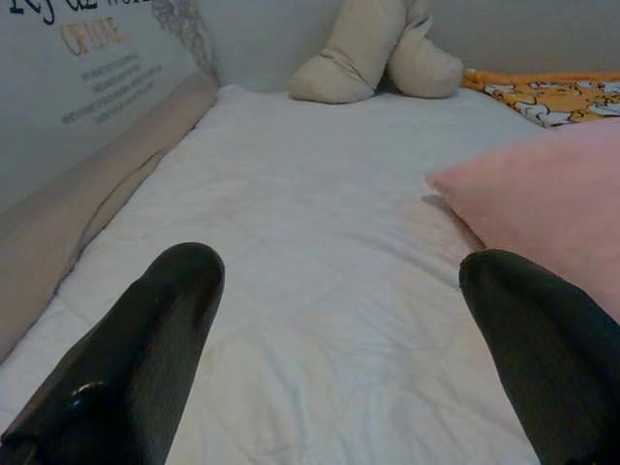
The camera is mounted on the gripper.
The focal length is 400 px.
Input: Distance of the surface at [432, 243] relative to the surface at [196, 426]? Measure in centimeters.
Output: roughly 34.5 cm
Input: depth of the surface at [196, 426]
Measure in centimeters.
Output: roughly 29.6 cm
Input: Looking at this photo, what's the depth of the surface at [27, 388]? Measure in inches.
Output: roughly 12.8 in
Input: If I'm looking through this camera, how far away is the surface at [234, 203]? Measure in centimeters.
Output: roughly 60.7 cm
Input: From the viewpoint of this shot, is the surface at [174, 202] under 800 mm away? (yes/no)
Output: yes
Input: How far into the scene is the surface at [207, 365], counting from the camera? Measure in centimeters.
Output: roughly 34.3 cm
